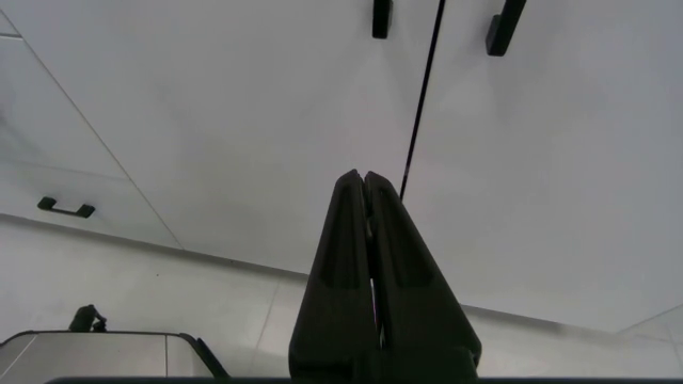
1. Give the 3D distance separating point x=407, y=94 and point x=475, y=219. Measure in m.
roughly 0.20 meters
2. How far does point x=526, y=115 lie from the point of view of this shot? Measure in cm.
roughly 27 centimeters
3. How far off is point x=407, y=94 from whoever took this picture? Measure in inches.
roughly 11 inches
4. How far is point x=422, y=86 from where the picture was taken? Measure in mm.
roughly 275 millimeters
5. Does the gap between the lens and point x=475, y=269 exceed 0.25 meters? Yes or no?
yes
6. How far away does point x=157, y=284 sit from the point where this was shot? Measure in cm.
roughly 74 centimeters
